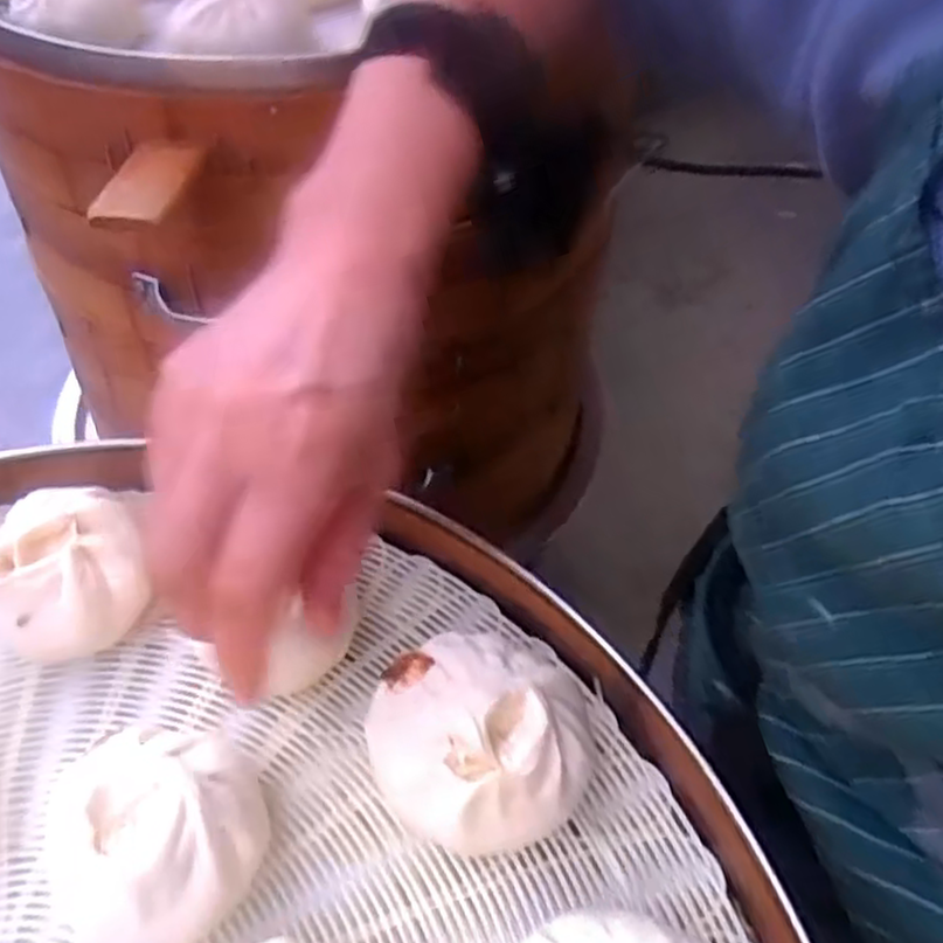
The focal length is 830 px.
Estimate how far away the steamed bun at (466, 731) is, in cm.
28.5
